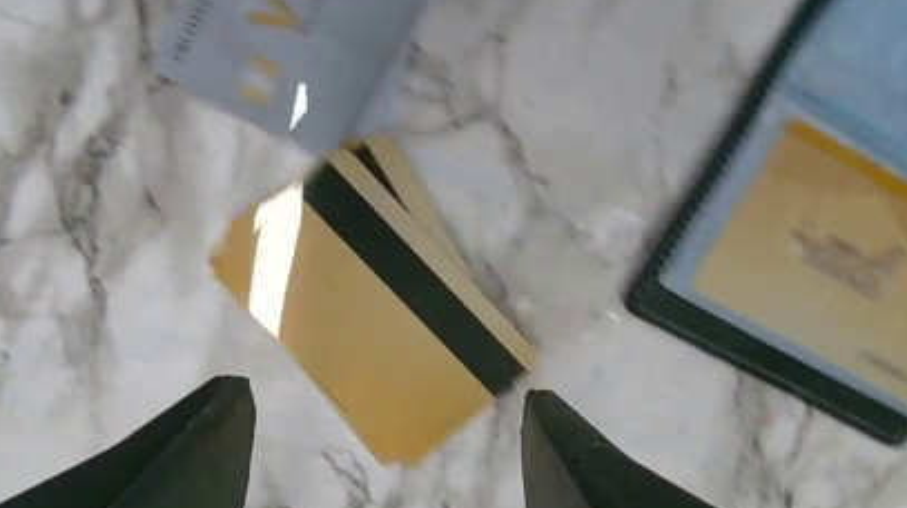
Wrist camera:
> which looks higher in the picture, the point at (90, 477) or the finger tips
the finger tips
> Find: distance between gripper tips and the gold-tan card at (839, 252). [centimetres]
16.4
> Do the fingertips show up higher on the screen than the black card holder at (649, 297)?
no
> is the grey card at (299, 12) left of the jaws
yes
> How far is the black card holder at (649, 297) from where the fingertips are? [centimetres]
13.0
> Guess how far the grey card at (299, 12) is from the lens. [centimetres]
23.2
